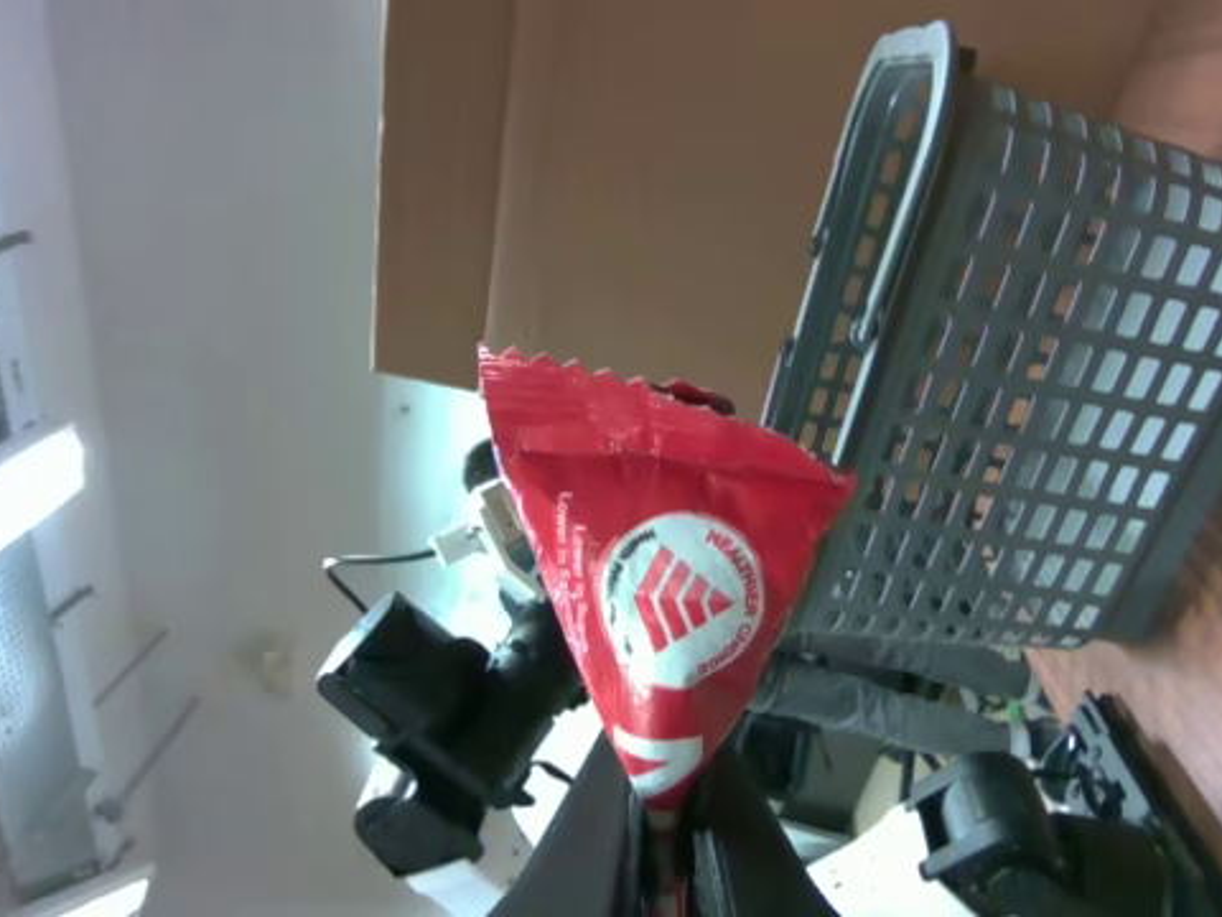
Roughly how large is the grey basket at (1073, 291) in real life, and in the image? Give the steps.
Real size ≈ 36.5 cm
Opposite edges: (876, 639), (1125, 131)
Apparent size = sqrt((1125 - 876)^2 + (639 - 131)^2) = 566 px
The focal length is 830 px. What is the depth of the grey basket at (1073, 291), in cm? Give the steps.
Distance = focal length * real size / apparent size = 830 * 36.5 / 566 = 53.5 cm
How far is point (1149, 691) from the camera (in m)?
0.590
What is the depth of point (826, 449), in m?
0.818
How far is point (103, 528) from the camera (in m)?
3.264
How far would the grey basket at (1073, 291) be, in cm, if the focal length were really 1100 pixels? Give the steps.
Distance = focal length * real size / apparent size = 1100 * 36.5 / 566 = 70.9 cm
